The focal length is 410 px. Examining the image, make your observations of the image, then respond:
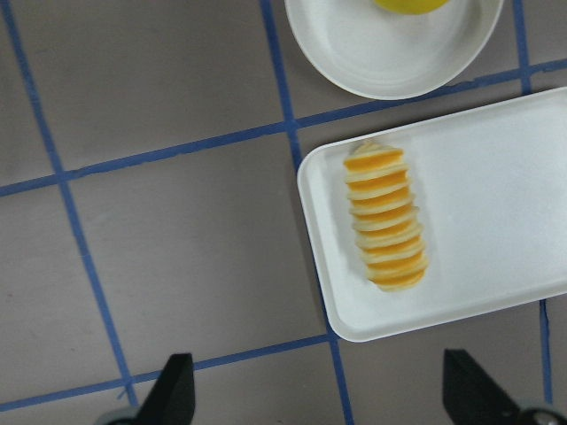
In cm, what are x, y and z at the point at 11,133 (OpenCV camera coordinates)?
(-27.6, -7.6, 40.4)

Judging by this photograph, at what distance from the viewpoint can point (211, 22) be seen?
0.39m

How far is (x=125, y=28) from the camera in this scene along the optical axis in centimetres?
38.7

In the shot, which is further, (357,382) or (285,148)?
(357,382)

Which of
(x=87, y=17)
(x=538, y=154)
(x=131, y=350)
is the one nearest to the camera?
(x=87, y=17)

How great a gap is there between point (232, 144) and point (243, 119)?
0.03 meters

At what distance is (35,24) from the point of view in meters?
0.38

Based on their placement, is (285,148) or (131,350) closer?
(285,148)

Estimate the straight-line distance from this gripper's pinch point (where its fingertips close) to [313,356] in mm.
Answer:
328

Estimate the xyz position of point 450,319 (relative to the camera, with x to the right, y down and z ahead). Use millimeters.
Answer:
(181, 123, 458)

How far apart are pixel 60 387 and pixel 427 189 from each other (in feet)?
1.53

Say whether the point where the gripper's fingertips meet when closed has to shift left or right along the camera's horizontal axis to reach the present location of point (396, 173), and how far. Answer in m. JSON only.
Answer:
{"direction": "right", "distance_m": 0.090}

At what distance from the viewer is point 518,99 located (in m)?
0.40

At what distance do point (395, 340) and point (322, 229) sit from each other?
15.8cm

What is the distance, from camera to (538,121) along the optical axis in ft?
1.37

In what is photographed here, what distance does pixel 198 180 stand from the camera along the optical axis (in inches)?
16.55

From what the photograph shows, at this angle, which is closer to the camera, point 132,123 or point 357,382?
point 132,123

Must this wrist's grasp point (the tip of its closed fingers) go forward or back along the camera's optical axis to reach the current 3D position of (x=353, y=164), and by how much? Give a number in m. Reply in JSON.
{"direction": "forward", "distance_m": 0.232}

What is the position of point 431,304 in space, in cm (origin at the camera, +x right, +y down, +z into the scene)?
(15.9, 10.6, 45.8)

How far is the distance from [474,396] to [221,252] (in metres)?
0.34

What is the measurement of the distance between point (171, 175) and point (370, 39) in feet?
0.78

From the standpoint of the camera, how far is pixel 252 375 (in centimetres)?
47.2

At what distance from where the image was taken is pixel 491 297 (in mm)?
458

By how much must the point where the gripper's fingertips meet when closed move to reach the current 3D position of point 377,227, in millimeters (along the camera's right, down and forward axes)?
(75, -43, 234)

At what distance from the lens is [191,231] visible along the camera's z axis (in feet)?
1.42

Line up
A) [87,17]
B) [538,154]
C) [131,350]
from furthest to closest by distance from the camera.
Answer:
[131,350] → [538,154] → [87,17]

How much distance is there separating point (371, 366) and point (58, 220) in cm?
38.0
